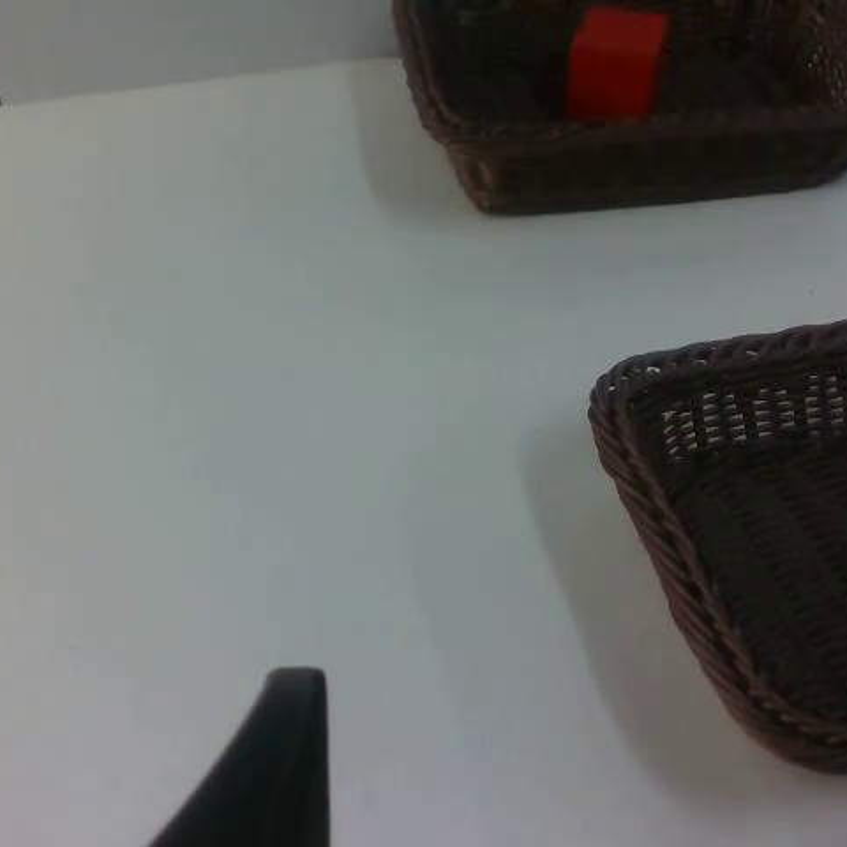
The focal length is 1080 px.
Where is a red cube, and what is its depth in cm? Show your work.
Position in the image: (620, 43)
Edges: (571, 60), (657, 71)
Size in the image = √((657 - 571)² + (71 - 60)²) = 87 px
Real size ≈ 5.0 cm
Distance = focal length · real size / size in the image = 1080 · 5.0 / 87 = 62.1 cm
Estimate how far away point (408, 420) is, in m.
0.537
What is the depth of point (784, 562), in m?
0.463
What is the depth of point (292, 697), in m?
0.108
